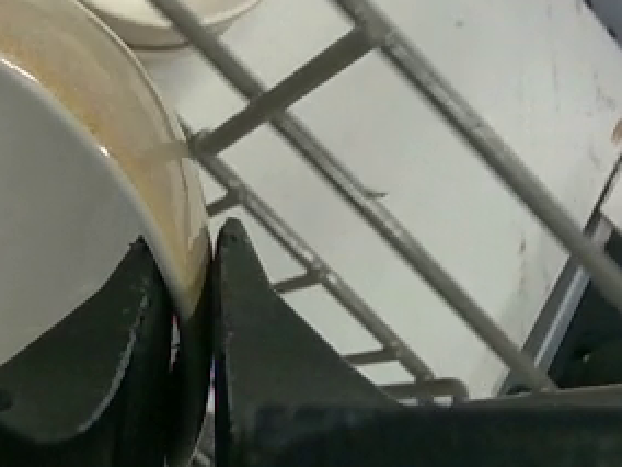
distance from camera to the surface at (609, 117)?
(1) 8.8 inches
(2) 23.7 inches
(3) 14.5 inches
2
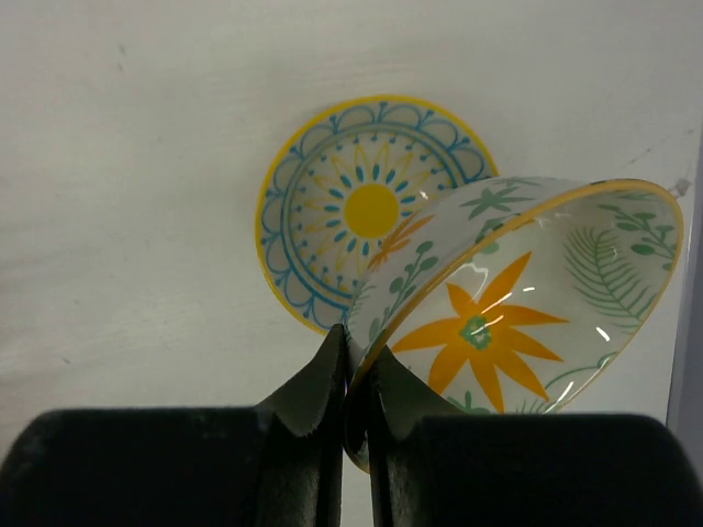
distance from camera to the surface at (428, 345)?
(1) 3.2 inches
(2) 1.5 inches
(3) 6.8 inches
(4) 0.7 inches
3
